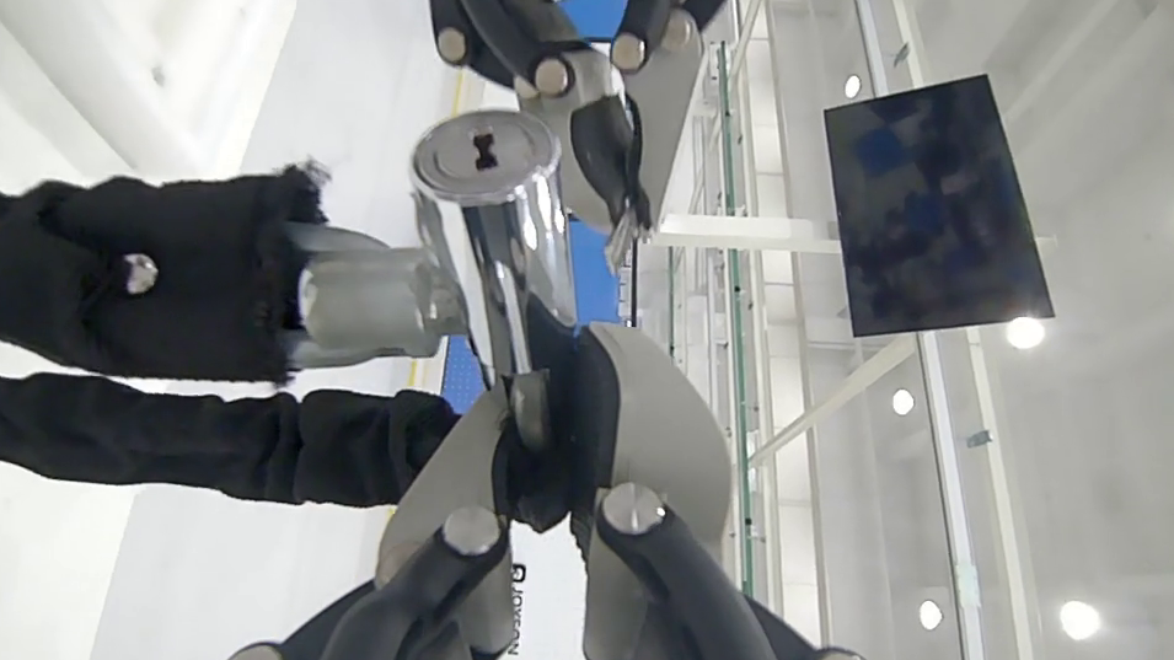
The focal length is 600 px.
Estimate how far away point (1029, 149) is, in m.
3.849
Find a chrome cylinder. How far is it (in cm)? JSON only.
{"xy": [489, 208], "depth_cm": 7.8}
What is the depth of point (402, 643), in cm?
7.2
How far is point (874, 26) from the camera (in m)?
4.065
